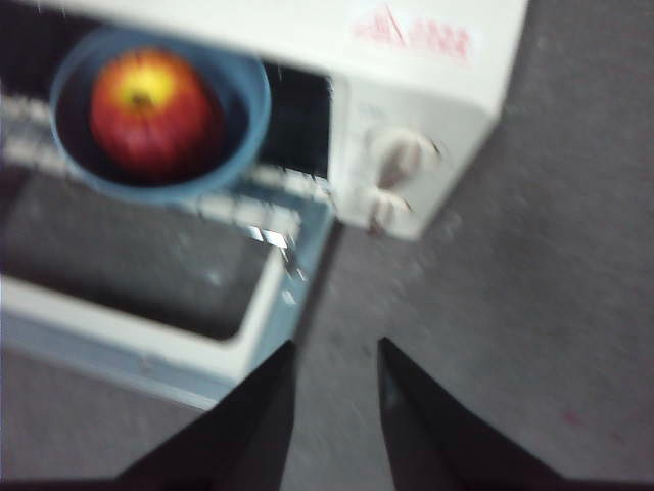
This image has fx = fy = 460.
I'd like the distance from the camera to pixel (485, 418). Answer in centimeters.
34.1 centimeters.
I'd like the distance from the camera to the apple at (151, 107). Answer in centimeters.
25.2 centimeters.
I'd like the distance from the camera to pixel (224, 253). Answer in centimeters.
37.1 centimeters.
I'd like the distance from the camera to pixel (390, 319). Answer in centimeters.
36.0 centimeters.
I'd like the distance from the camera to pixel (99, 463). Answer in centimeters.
32.2 centimeters.
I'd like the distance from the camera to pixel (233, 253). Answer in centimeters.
37.2 centimeters.
